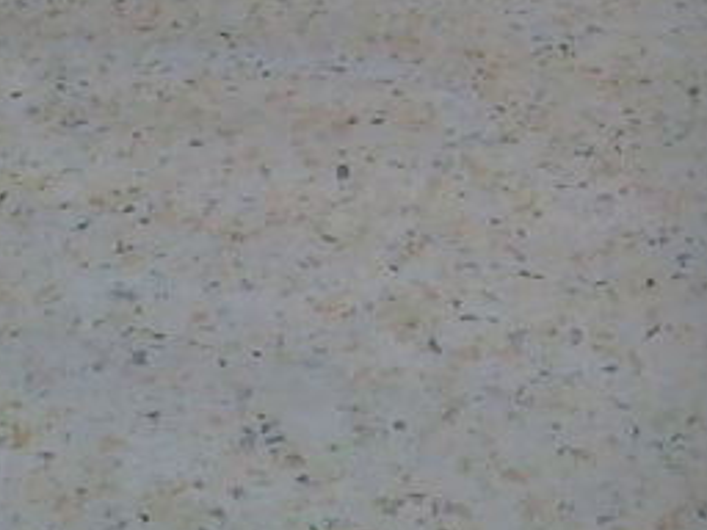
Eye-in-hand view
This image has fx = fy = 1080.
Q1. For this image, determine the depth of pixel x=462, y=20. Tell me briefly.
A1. Relative to the camera, pixel x=462, y=20 sits at a depth of 30.4 cm.

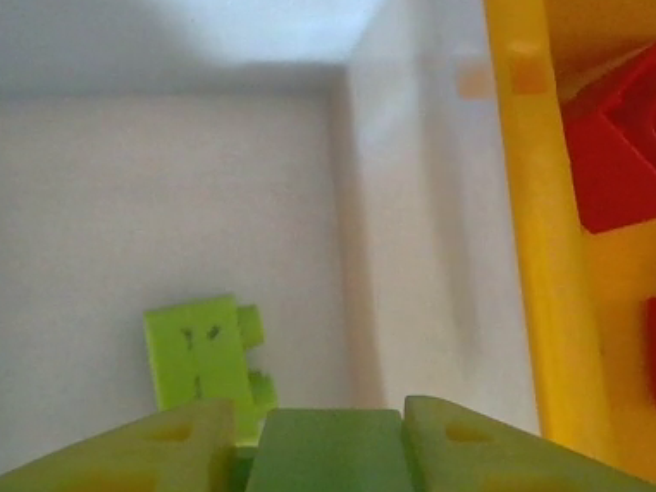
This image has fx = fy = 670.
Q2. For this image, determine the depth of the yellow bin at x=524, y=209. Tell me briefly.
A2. Relative to the camera, the yellow bin at x=524, y=209 sits at a depth of 11.1 cm.

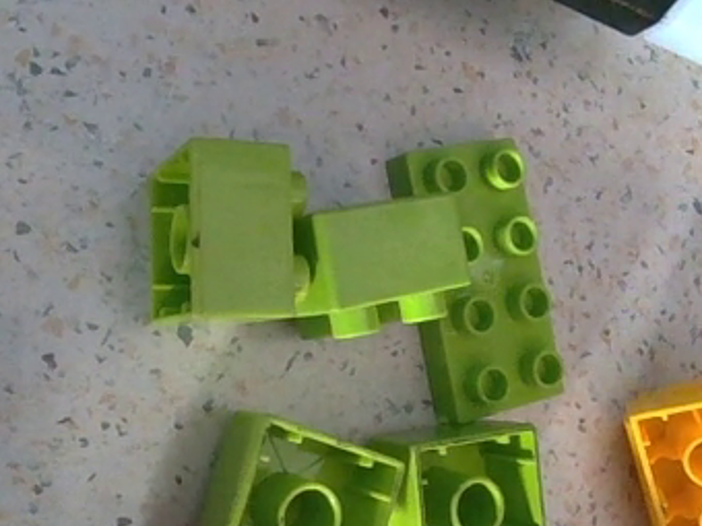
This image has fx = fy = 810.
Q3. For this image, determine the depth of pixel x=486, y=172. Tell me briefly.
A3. Relative to the camera, pixel x=486, y=172 sits at a depth of 19.1 cm.

